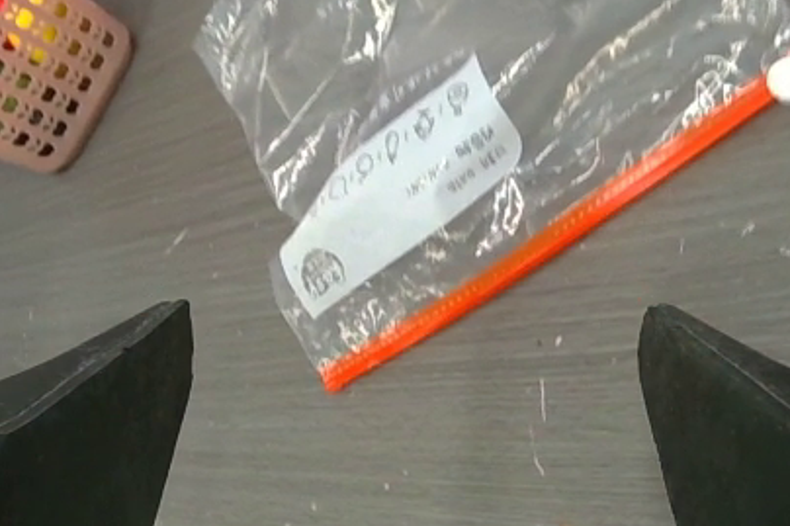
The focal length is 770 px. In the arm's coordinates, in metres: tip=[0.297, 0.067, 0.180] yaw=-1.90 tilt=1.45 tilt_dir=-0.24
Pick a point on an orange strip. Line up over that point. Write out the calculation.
Orange strip: at (753, 100)
Going straight down, the gripper lands at: (702, 479)
Offset right in the image ≈ 0.051 m
Offset up in the image ≈ 0.136 m
Image right, in the arm's axes = (cos(yaw), sin(yaw)) = (cos(-1.90), sin(-1.90)) = (-0.323, -0.946)
Image up, in the arm's axes = (-sin(yaw), cos(yaw)) = (0.946, -0.323)
Move = offset right × image right + offset up × image up = 0.051 × (-0.323, -0.946) + 0.136 × (0.946, -0.323) = (0.112, -0.092) m
New position = tip + move = (0.297, 0.067) + (0.112, -0.092) = (0.409, -0.025) m
Distance to move = √(0.112² + (-0.092)²) = 0.145 m
Lined up to begin with (within 0.02 m)? 0.145 ≥ 0.02, so no
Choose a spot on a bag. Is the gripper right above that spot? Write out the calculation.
Bag: at (470, 47)
Going straight down, the gripper lands at: (702, 479)
Offset right in the image ≈ -0.045 m
Offset up in the image ≈ 0.174 m
Image right, in the arm's axes = (cos(yaw), sin(yaw)) = (cos(-1.90), sin(-1.90)) = (-0.323, -0.946)
Image up, in the arm's axes = (-sin(yaw), cos(yaw)) = (0.946, -0.323)
Move = offset right × image right + offset up × image up = -0.045 × (-0.323, -0.946) + 0.174 × (0.946, -0.323) = (0.179, -0.014) m
New position = tip + move = (0.297, 0.067) + (0.179, -0.014) = (0.476, 0.053) m
Distance to move = √(0.179² + (-0.014)²) = 0.180 m
Lined up (within 0.02 m)? 0.180 ≥ 0.02, so no
